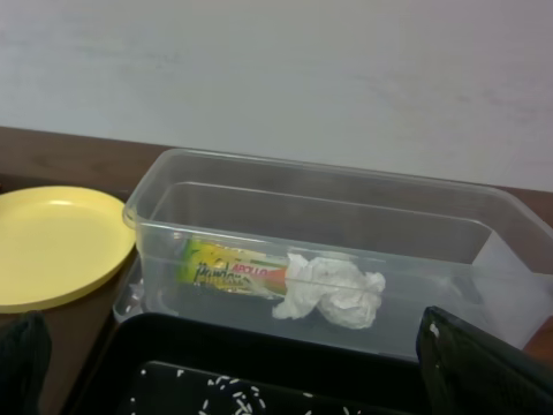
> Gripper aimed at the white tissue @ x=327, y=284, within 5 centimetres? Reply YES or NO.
NO
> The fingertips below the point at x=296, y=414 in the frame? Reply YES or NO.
NO.
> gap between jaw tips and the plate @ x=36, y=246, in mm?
About 331 millimetres straight-line.
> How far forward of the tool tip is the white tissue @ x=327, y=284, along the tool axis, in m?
About 0.142 metres, forward only.
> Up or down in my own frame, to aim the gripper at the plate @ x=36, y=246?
You'd move down.
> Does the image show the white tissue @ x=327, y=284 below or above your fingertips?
The white tissue @ x=327, y=284 appears above the fingertips in the image.
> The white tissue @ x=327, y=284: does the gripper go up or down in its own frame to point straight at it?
It's down in the gripper's frame.
